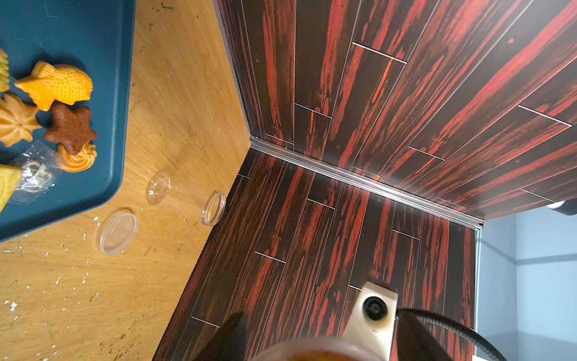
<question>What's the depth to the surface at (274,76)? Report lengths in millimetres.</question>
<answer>roughly 616 millimetres</answer>
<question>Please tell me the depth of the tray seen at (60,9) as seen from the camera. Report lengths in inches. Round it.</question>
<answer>roughly 10 inches</answer>
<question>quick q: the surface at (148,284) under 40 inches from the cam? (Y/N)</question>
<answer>Y</answer>
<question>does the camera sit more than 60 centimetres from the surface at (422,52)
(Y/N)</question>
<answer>N</answer>
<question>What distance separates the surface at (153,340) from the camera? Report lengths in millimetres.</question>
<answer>roughly 667 millimetres</answer>
